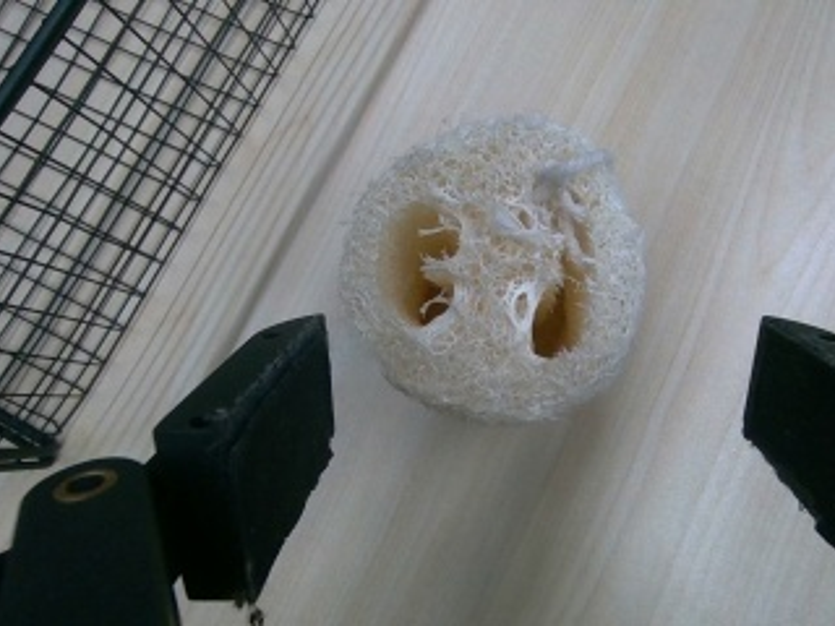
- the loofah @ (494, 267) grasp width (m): 0.059
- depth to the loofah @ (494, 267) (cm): 11.1
